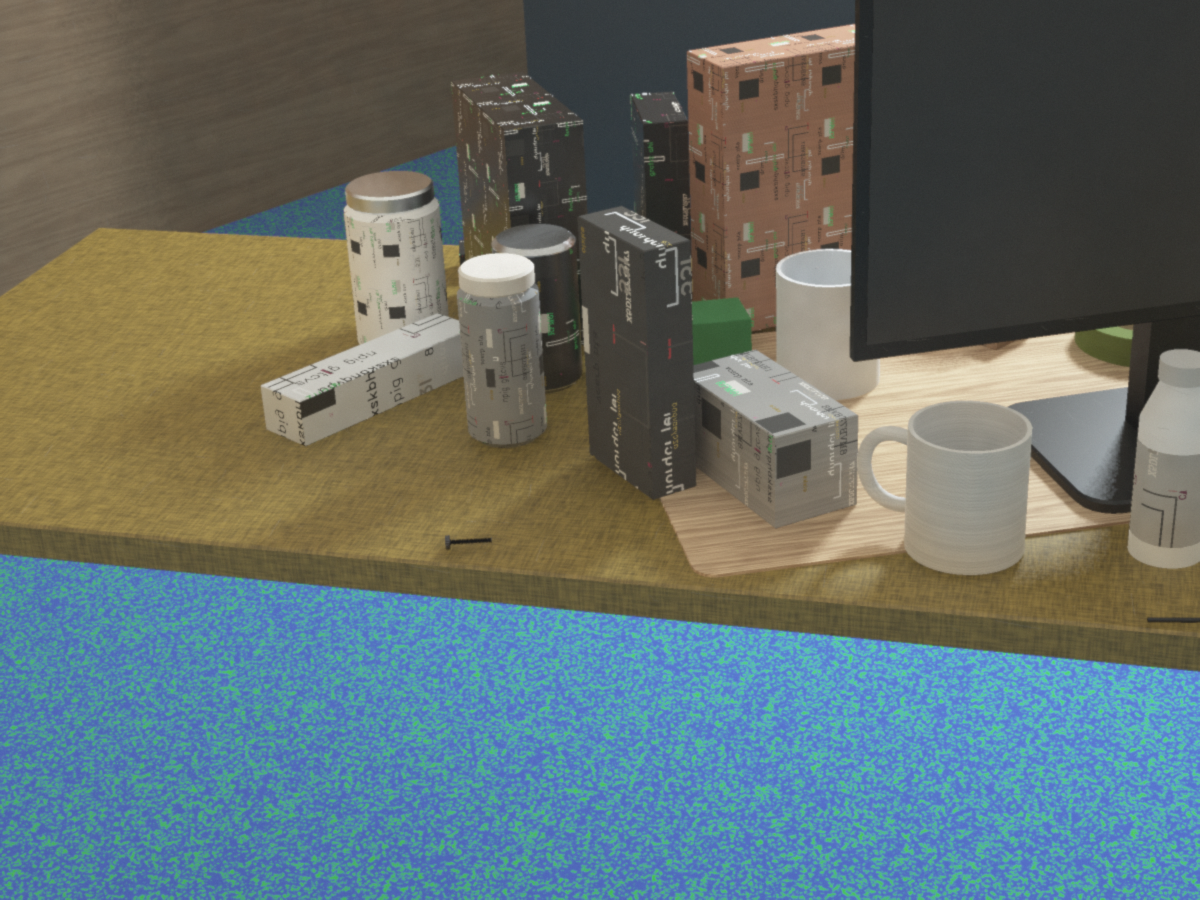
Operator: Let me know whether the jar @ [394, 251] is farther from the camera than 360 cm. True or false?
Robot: False
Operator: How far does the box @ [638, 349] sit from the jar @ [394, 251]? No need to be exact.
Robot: My estimate is 33 cm.
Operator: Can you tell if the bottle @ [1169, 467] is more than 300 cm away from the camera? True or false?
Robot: False
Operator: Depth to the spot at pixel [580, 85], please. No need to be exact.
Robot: Close to 297 cm.
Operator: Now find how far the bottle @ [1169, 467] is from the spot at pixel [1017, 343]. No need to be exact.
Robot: Around 37 cm.
